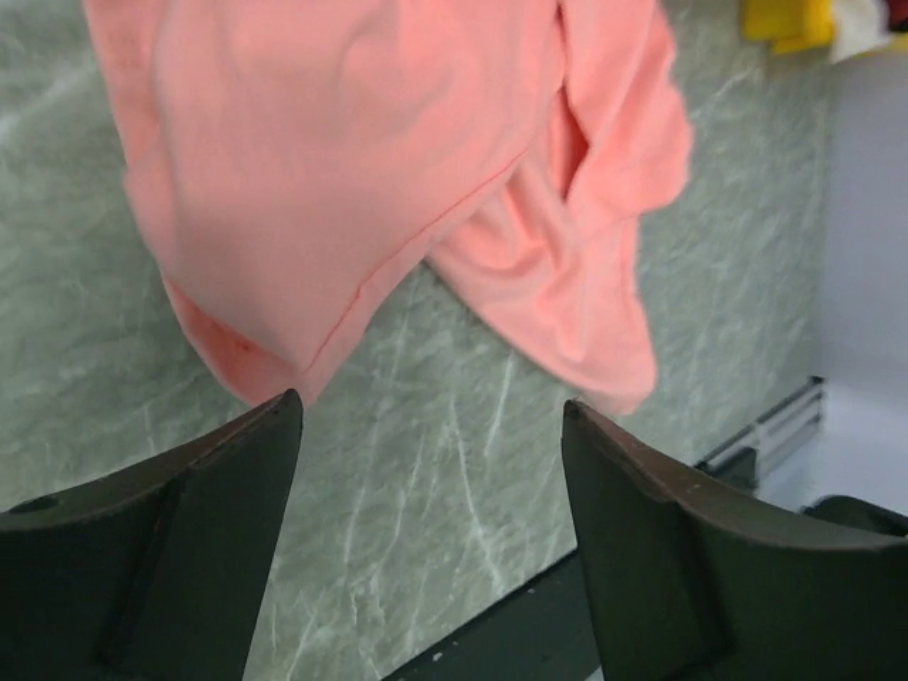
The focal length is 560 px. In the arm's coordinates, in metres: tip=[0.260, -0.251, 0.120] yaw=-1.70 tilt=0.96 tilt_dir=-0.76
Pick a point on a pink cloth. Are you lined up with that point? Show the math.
Pink cloth: pixel (319, 145)
Where the gripper would land if lowered vertically: (315, 368)
Offset right in the image ≈ 0.007 m
Offset up in the image ≈ 0.080 m
Image right, in the arm's axes = (cos(yaw), sin(yaw)) = (cos(-1.70), sin(-1.70)) = (-0.129, -0.992)
Image up, in the arm's axes = (-sin(yaw), cos(yaw)) = (0.992, -0.129)
Move = offset right × image right + offset up × image up = 0.007 × (-0.129, -0.992) + 0.080 × (0.992, -0.129) = (0.078, -0.017) m
New position = tip + move = (0.260, -0.251) + (0.078, -0.017) = (0.338, -0.268) m
Distance to move = √(0.078² + (-0.017)²) = 0.080 m
Lined up (within 0.02 m)? 0.080 ≥ 0.02, so no
